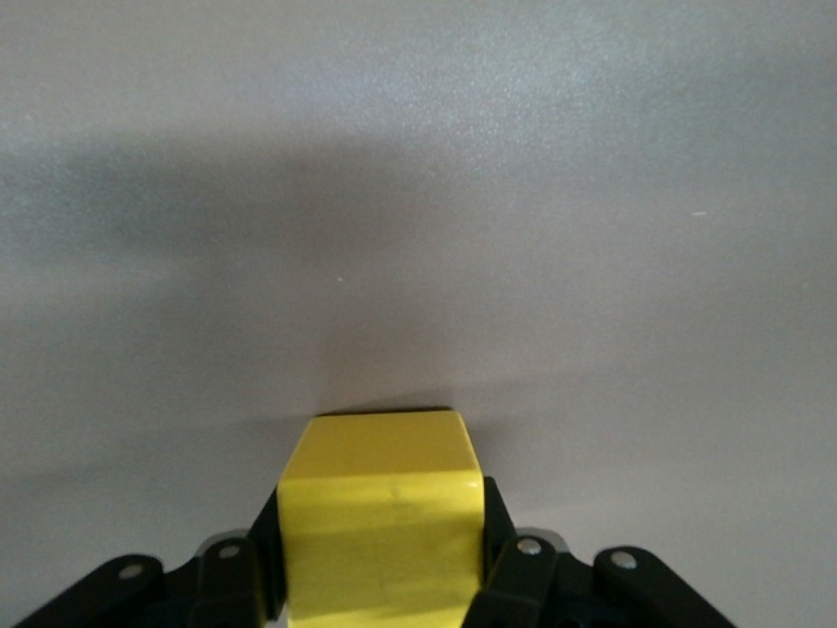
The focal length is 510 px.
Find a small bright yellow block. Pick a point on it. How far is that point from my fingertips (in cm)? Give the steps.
Where the fingertips would meet: pixel (388, 500), depth ≈ 16.4 cm
Small bright yellow block: pixel (382, 516), depth ≈ 12.0 cm
Ahead = object depth − fingertip depth = 12.0 − 16.4 = -4.4 cm
Right of the fingertips ≈ 0.1 cm
Down from the fingertips ≈ -1.2 cm
Straight-line distance = √(ahead² + right² + down²) = √((-4.4)² + 0.1² + (-1.2)²) = 4.6 cm
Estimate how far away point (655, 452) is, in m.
0.185
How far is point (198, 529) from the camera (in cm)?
18.1
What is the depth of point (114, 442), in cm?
16.8
